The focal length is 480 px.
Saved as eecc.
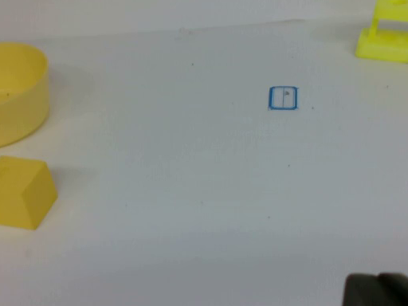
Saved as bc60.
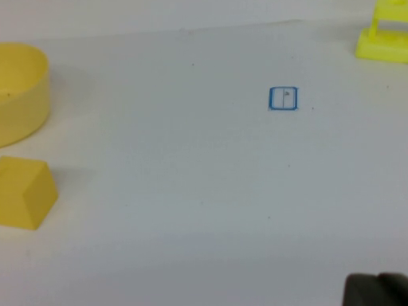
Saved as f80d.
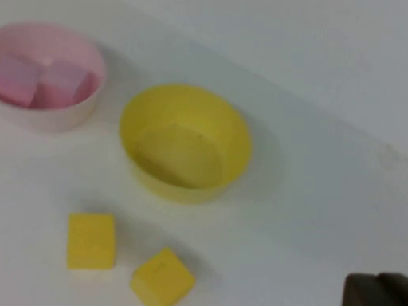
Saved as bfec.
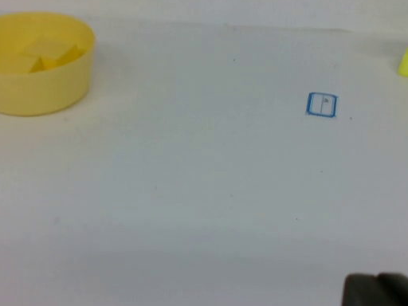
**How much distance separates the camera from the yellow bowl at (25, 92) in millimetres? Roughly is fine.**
about 411 millimeters

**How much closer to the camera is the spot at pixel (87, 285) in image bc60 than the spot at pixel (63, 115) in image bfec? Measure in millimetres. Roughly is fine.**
129 millimeters

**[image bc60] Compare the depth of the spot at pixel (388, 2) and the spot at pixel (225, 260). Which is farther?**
the spot at pixel (388, 2)

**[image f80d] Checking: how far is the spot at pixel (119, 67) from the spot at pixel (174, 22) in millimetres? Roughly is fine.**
about 91 millimeters

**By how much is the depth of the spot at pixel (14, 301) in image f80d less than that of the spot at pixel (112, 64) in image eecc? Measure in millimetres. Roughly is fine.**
168 millimeters

